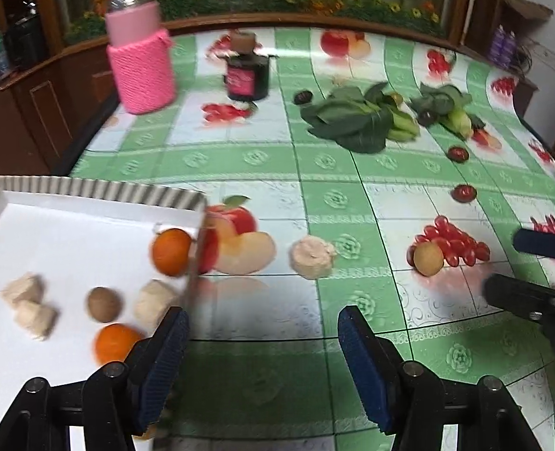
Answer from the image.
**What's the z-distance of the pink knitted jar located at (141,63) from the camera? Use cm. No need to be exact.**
About 28 centimetres

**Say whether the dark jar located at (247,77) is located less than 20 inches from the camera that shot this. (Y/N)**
Y

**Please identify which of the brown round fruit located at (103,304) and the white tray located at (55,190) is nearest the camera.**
The brown round fruit

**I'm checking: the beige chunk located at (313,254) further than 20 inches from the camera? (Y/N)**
N

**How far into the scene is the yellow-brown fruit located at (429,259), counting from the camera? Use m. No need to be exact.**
About 0.19 metres

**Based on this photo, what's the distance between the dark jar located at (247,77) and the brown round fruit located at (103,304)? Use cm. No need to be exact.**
About 30 centimetres

